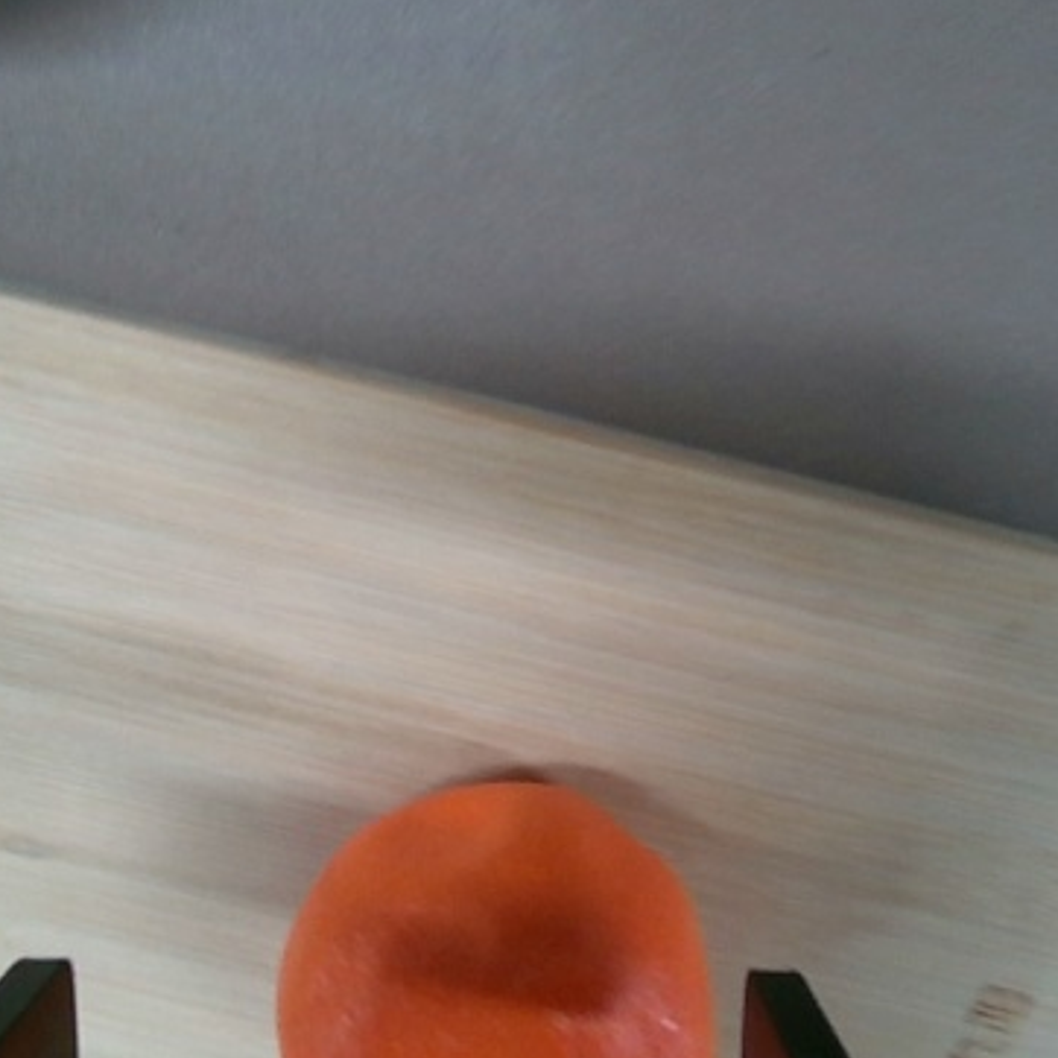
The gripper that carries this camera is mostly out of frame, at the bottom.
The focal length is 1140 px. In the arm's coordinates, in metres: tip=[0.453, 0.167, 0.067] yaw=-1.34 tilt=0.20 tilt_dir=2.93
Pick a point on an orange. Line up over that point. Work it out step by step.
Orange: at (498, 1009)
Going straight down, the gripper lands at: (418, 1000)
Error right in the picture ≈ 0.012 m
Error up in the picture ≈ -0.001 m
Picture right, in the arm's axes = (cos(yaw), sin(yaw)) = (cos(-1.34), sin(-1.34)) = (0.229, -0.973)
Picture up, in the arm's axes = (-sin(yaw), cos(yaw)) = (0.973, 0.229)
Move = error right × picture right + error up × picture up = 0.012 × (0.229, -0.973) + (-0.001) × (0.973, 0.229) = (0.002, -0.012) m
Goal = tip + move = (0.453, 0.167) + (0.002, -0.012) = (0.455, 0.155) m
Length of the move = √(0.002² + (-0.012)²) = 0.012 m
Lined up already (within 0.02 m)? 0.012 < 0.02, so yes
